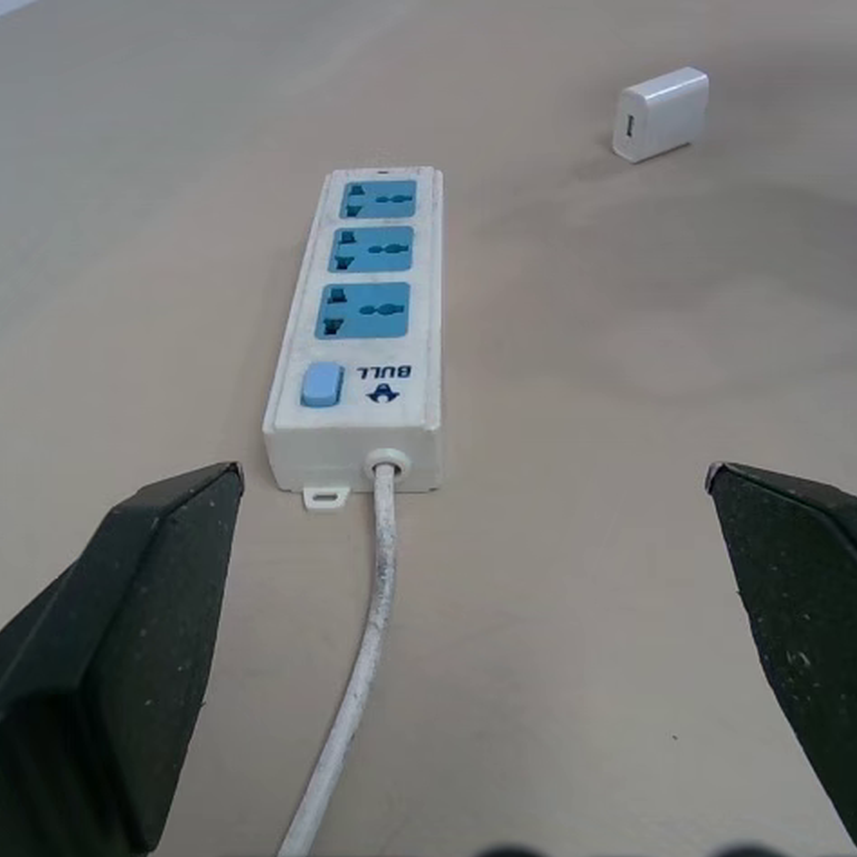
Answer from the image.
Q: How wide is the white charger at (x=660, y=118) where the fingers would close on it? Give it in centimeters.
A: 5.0 cm wide.
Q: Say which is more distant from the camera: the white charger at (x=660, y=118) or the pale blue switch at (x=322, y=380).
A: The white charger, I'd say.
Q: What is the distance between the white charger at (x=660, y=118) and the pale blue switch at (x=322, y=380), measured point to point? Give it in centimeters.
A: Roughly 24.7 cm.
